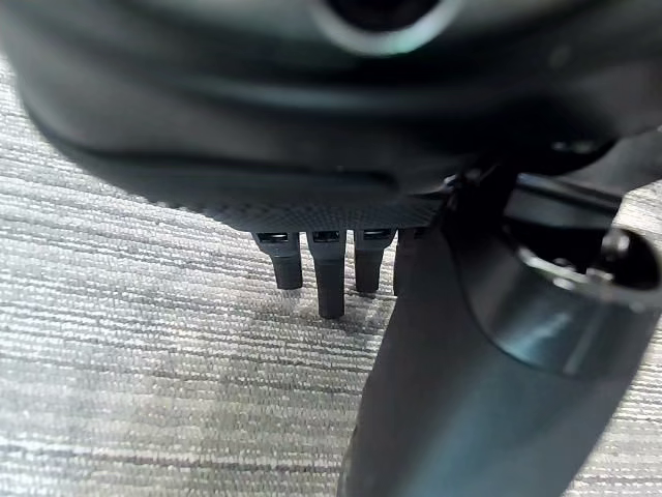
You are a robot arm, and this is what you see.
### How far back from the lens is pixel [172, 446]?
14.6 cm

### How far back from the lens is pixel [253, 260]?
20.7 cm

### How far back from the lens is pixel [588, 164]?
4.9 cm

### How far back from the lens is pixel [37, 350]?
15.1 cm

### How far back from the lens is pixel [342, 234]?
11.7 cm

